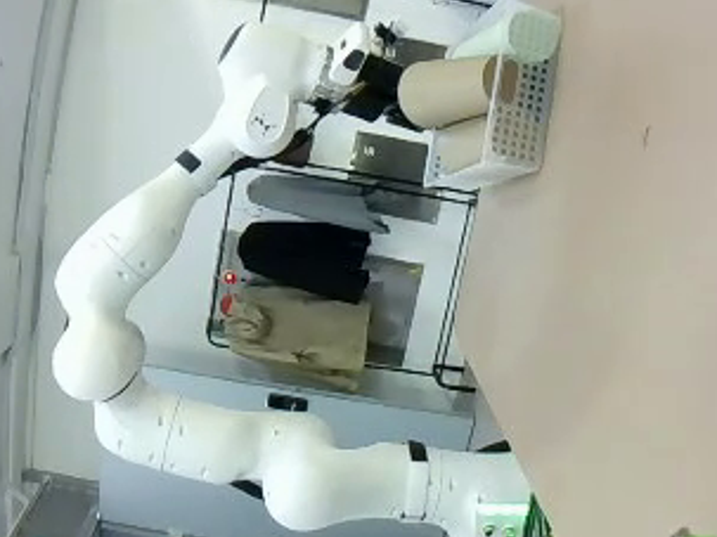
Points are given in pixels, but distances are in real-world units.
The estimated distance from point [386, 365] to point [169, 337] is 1.17m.
The 3D distance between point [270, 117] and point [346, 424] comes to 3.17m.
From the lens, point [270, 117] is about 1.11m away.
Between point [323, 469] and point [313, 244], the one that lies farther from the camera is point [313, 244].
From the camera's viewpoint, the closer of point [190, 443] and point [169, 337] is point [190, 443].
